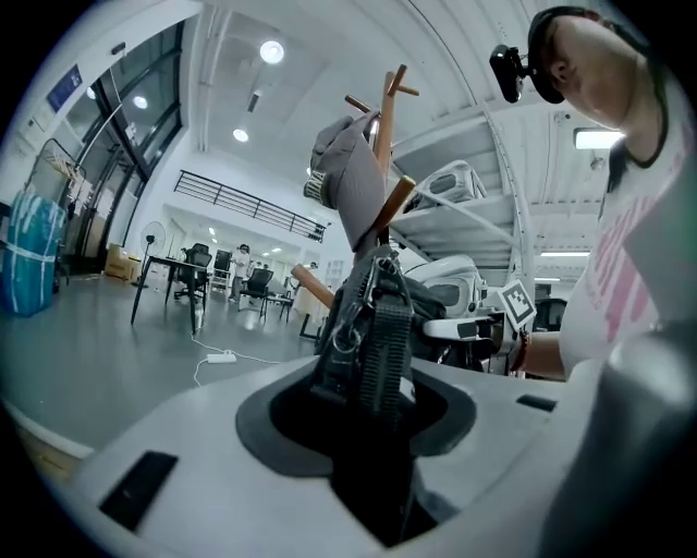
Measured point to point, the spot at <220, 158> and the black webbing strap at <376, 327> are 7.05 m apart.
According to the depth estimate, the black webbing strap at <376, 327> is 0.08 m from the camera.
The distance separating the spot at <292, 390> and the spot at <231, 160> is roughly 7.02 m.
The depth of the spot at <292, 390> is 0.07 m.
